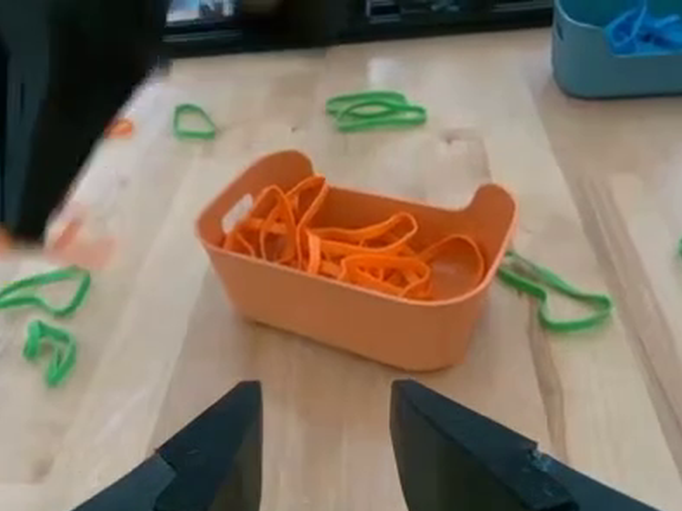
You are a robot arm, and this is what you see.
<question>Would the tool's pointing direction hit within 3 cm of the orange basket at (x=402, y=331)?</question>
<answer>No.</answer>
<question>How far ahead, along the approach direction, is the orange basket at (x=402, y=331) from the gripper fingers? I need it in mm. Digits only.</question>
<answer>138</answer>
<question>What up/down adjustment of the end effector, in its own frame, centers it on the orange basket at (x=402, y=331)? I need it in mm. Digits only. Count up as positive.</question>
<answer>-37</answer>
